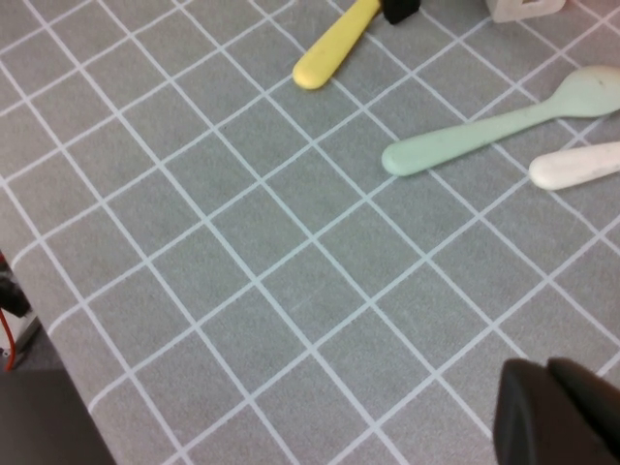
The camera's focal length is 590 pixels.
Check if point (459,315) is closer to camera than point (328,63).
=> Yes.
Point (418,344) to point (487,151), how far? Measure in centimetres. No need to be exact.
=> 12 cm.
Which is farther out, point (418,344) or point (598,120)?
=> Point (598,120).
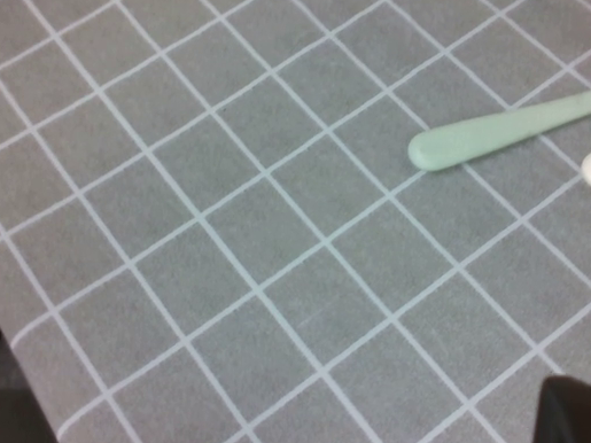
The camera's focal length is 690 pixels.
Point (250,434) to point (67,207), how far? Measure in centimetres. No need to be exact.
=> 15 cm.
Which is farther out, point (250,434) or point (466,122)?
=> Point (466,122).
